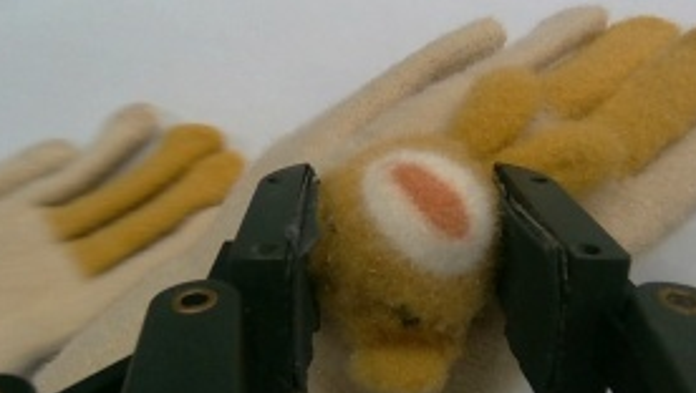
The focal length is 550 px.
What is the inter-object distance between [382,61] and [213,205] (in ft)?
0.327

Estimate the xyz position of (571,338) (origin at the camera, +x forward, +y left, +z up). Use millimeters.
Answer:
(71, -29, -19)

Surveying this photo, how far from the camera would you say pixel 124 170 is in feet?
0.677

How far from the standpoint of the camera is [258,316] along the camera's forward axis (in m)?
0.073

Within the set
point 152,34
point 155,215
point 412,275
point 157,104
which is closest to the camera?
point 412,275

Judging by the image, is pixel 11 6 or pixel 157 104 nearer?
pixel 157 104

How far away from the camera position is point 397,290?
0.076 m

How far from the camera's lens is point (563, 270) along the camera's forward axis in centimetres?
7.1

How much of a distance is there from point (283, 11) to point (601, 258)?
229mm

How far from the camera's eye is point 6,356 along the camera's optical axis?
0.155m

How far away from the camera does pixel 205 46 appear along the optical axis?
0.254 m

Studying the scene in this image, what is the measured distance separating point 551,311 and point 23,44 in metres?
0.281

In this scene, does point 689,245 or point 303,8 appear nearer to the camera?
point 689,245

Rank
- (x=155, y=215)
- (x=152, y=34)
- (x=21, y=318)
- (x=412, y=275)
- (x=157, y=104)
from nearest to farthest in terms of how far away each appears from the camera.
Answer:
(x=412, y=275), (x=21, y=318), (x=155, y=215), (x=157, y=104), (x=152, y=34)

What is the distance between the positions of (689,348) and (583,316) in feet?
0.043

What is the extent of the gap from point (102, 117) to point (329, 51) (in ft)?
0.334

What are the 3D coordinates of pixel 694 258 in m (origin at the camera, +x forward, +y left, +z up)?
(0.174, -0.111, -0.020)

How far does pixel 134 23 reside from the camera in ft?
0.877

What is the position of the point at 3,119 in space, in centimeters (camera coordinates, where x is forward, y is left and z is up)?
(23.5, 14.9, 3.3)

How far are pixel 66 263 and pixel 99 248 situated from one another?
0.034ft

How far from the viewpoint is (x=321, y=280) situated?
0.082 metres

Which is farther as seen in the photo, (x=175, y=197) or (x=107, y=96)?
(x=107, y=96)

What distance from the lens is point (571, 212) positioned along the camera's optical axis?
0.078 metres
